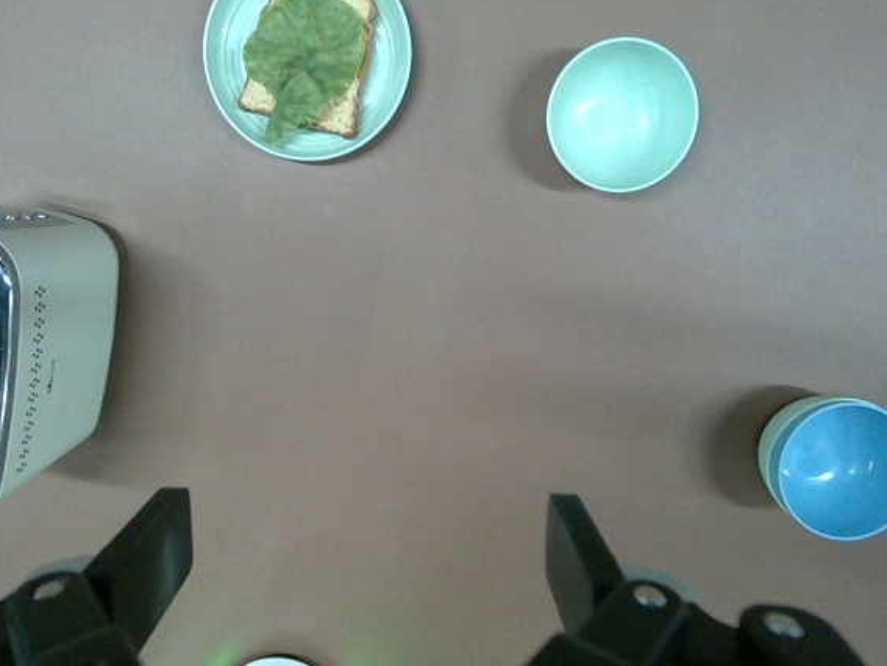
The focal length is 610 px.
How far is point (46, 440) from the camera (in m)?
0.552
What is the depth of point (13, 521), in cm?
69.2
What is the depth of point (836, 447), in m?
0.613
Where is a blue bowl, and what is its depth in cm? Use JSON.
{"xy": [831, 451], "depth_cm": 61.5}
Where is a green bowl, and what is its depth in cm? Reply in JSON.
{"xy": [623, 102], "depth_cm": 57.7}
